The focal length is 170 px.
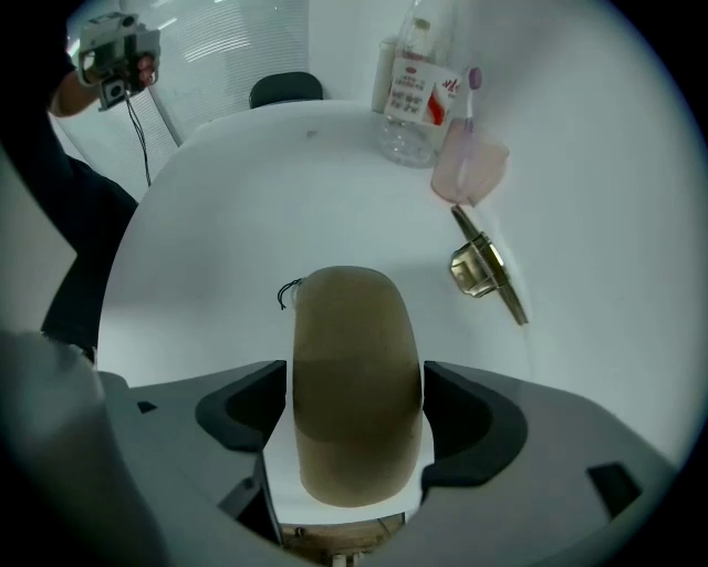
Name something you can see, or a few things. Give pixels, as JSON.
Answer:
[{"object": "table", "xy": [220, 209]}, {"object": "translucent pink plastic cup", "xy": [470, 167]}, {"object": "clear glossy plastic bottle", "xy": [412, 111]}, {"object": "shiny brass-toned metal fitting", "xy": [477, 270]}, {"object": "glasses case", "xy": [356, 375]}]

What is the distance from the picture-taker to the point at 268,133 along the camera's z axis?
0.39m

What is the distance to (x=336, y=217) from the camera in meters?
0.30
